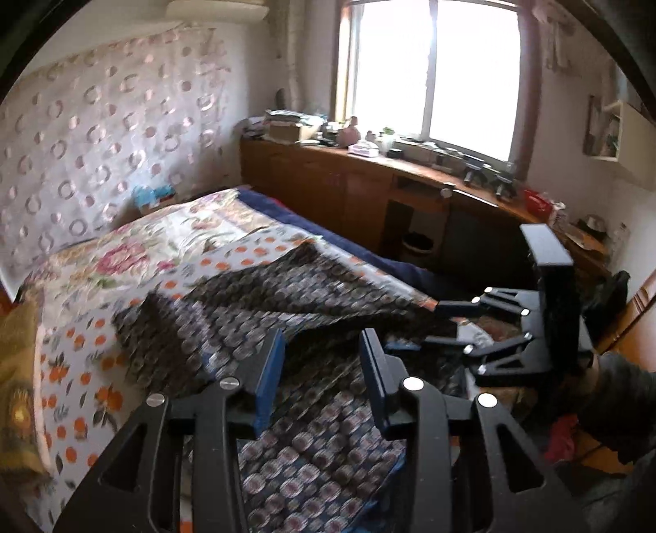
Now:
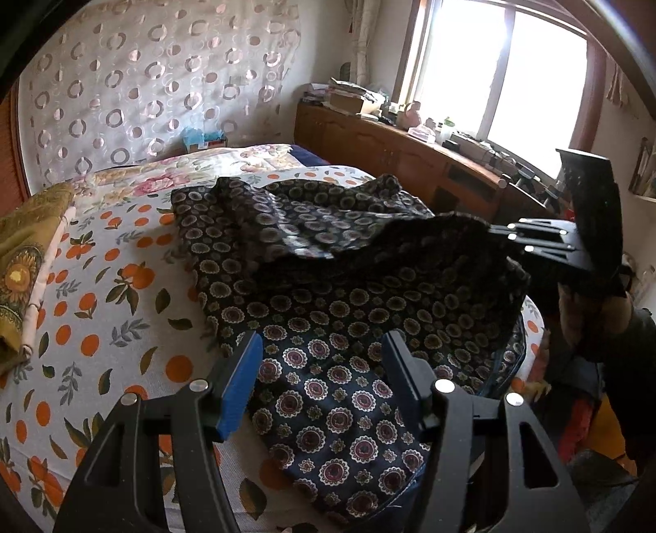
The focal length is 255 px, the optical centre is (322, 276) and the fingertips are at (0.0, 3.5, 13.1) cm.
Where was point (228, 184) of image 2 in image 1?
[156, 302]
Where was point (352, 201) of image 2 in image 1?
[272, 302]
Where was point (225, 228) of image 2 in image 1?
[160, 349]
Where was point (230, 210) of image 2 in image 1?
[161, 332]
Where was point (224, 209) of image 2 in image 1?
[156, 327]
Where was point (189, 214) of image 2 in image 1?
[128, 344]
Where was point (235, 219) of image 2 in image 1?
[166, 342]
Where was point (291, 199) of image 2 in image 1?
[216, 305]
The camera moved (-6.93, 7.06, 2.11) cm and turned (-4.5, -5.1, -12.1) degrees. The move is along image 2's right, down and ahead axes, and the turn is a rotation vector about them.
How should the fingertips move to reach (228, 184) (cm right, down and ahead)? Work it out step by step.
Same point in image 1: (156, 302)
Lens distortion: too large to triangulate
Depth by eye ≈ 25.1 cm
Right of the camera ≈ -10.2 cm
Down from the camera ≈ -10.0 cm
From the fingertips = (right, down, depth) - fingertips = (-10.2, -10.0, 25.1) - (0.0, 3.5, 13.1) = (-10.2, -13.5, 12.0) cm
Between the fingers? no
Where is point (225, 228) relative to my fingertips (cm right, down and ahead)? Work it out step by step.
Same point in image 1: (160, 349)
Lens distortion: too large to triangulate
Depth by eye ≈ 22.4 cm
Right of the camera ≈ -9.1 cm
Down from the camera ≈ -4.5 cm
From the fingertips = (right, down, depth) - fingertips = (-9.1, -4.5, 22.4) - (0.0, 3.5, 13.1) = (-9.1, -8.0, 9.3) cm
Between the fingers? no
